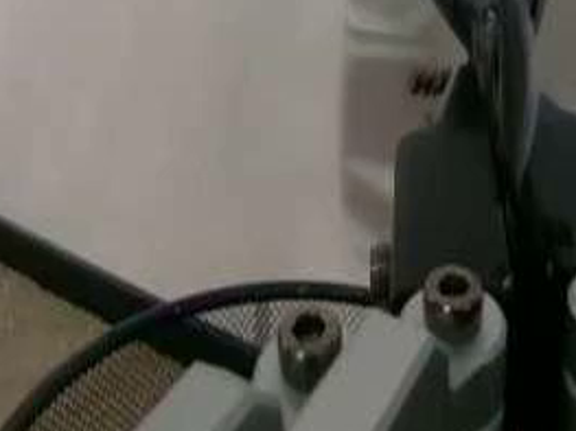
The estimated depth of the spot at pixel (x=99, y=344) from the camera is 0.901 m.
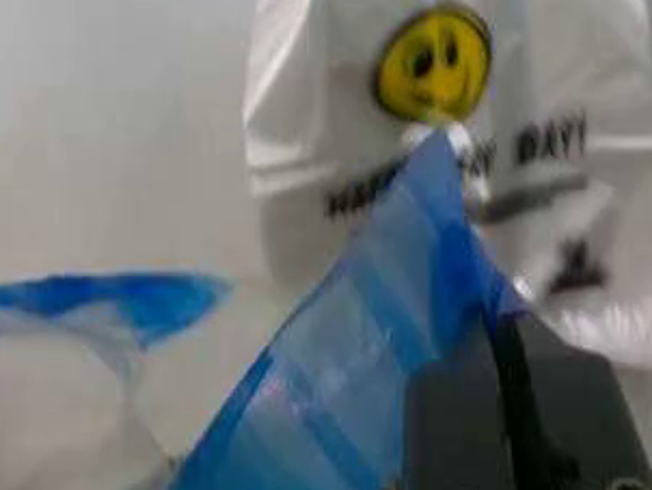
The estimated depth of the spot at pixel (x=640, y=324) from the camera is 0.426 m.
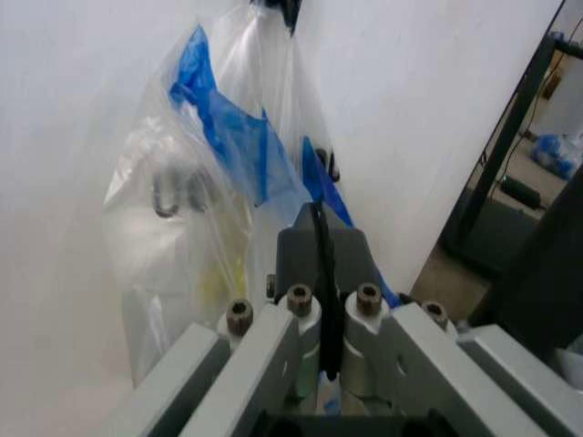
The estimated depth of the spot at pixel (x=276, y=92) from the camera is 0.309 m.
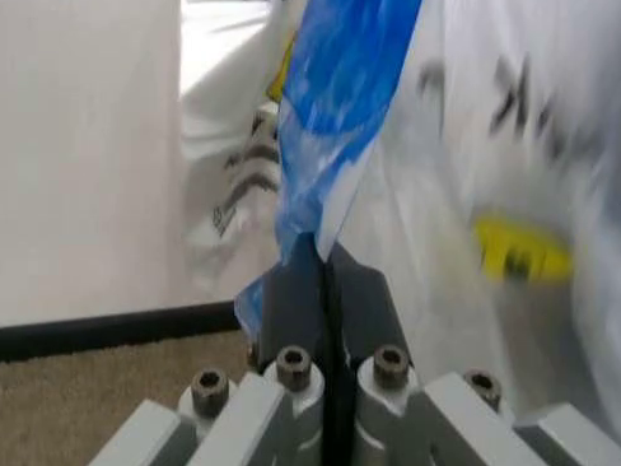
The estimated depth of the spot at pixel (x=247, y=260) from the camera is 0.598 m.
